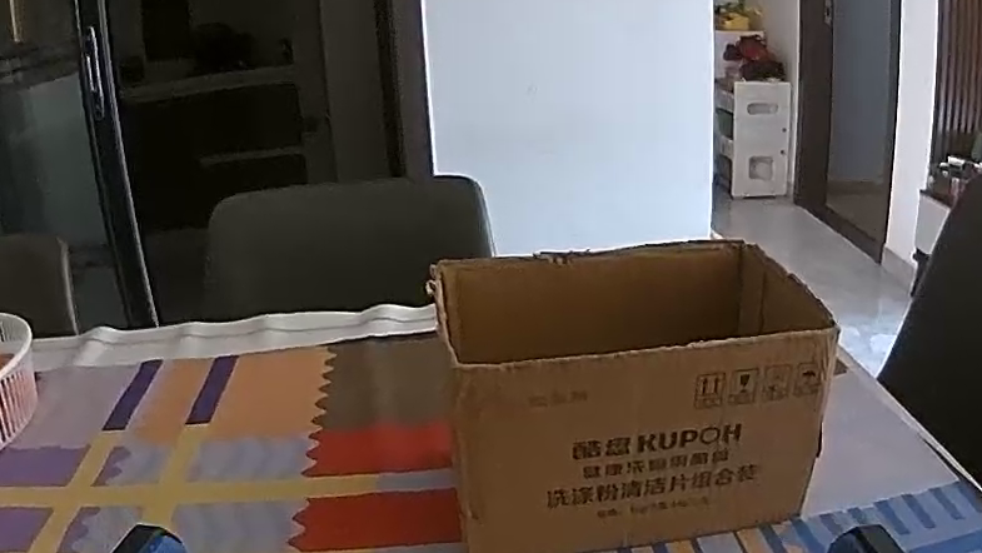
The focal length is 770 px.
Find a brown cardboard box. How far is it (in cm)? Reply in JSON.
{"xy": [637, 397], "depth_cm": 42.3}
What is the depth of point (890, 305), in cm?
253.8
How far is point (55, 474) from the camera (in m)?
0.57
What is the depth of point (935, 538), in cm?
44.9
